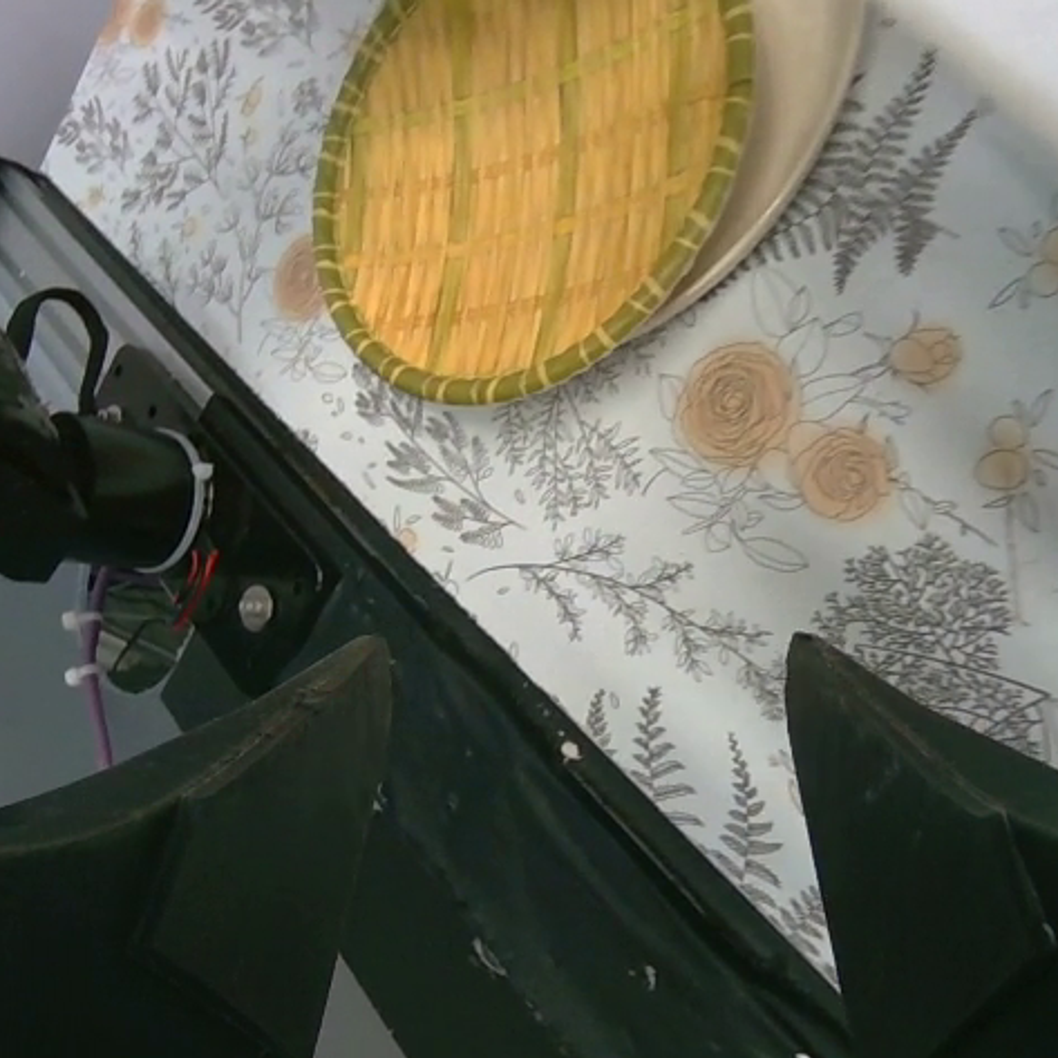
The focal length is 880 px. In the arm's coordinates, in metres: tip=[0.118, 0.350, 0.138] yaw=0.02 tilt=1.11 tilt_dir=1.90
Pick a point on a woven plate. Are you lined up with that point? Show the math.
Woven plate: at (529, 166)
Going straight down, the gripper lands at: (815, 669)
Error right in the picture: about -0.086 m
Error up in the picture: about 0.172 m
Picture right, in the arm's axes = (cos(yaw), sin(yaw)) = (cos(0.02), sin(0.02)) = (1.000, 0.020)
Picture up, in the arm's axes = (-sin(yaw), cos(yaw)) = (-0.020, 1.000)
Move = error right * picture right + error up * picture up = -0.086 * (1.000, 0.020) + 0.172 * (-0.020, 1.000) = (-0.089, 0.170) m
New position = tip + move = (0.118, 0.350) + (-0.089, 0.170) = (0.029, 0.520) m
Length of the move = sqrt((-0.089)^2 + 0.170^2) = 0.192 m
Lined up (within 0.02 m)? 0.192 >= 0.02, so no
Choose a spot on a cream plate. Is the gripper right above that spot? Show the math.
Cream plate: at (806, 39)
Going straight down, the gripper lands at: (815, 669)
Error right in the picture: about 0.011 m
Error up in the picture: about 0.188 m
Picture right, in the arm's axes = (cos(yaw), sin(yaw)) = (cos(0.02), sin(0.02)) = (1.000, 0.020)
Picture up, in the arm's axes = (-sin(yaw), cos(yaw)) = (-0.020, 1.000)
Move = error right * picture right + error up * picture up = 0.011 * (1.000, 0.020) + 0.188 * (-0.020, 1.000) = (0.007, 0.188) m
New position = tip + move = (0.118, 0.350) + (0.007, 0.188) = (0.125, 0.538) m
Length of the move = sqrt(0.007^2 + 0.188^2) = 0.188 m
Lined up (within 0.02 m)? 0.188 >= 0.02, so no
